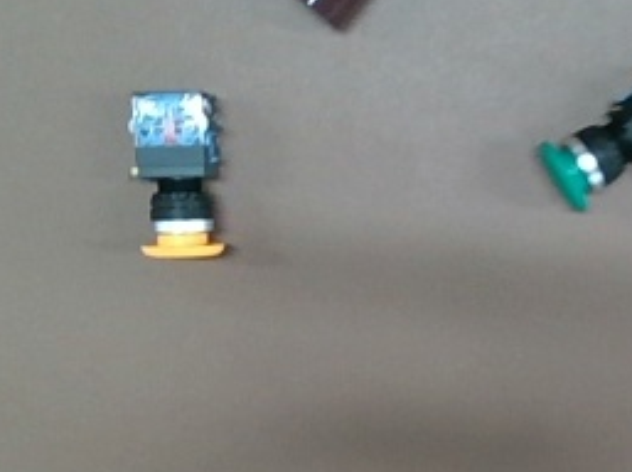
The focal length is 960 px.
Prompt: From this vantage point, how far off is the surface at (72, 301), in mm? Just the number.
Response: 511

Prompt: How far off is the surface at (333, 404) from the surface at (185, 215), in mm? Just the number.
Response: 124

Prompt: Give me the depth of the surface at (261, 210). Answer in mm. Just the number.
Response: 490

